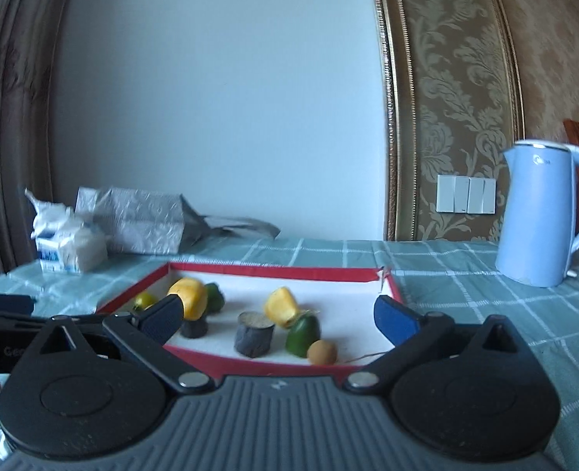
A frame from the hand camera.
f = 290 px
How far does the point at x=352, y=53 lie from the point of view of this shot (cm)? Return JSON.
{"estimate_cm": 64.2}
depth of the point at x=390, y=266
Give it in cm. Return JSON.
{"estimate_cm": 46.3}
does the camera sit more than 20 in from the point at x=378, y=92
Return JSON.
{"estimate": true}
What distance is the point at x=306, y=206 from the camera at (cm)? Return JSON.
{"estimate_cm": 77.2}
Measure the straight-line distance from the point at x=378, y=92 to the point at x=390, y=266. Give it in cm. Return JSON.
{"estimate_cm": 46.7}
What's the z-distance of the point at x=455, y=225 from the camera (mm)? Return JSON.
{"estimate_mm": 638}
